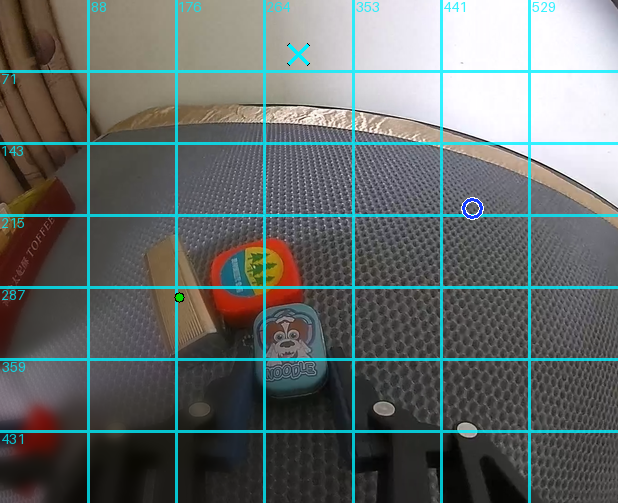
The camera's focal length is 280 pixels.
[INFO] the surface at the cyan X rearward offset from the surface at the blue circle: 0.150 metres
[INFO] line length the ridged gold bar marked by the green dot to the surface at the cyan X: 0.362 metres
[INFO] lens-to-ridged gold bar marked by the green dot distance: 0.121 metres
